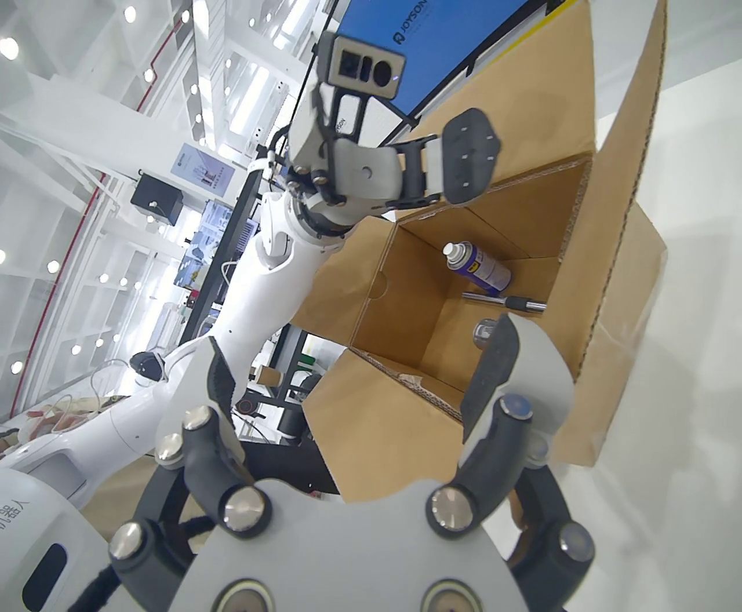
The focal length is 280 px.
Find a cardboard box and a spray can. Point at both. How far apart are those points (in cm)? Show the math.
Cardboard box: pixel (557, 213), depth ≈ 28.2 cm
Spray can: pixel (470, 262), depth ≈ 38.3 cm
Gap in the image plane ≈ 6.8 cm
Depth gap = 38.3 − 28.2 = 10.1 cm
Distance = √(gap in the image plane² + depth gap²) = √(6.8² + 10.1²) = 12.2 cm
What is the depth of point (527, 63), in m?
0.23
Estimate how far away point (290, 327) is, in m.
1.10
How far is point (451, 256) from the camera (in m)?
0.39
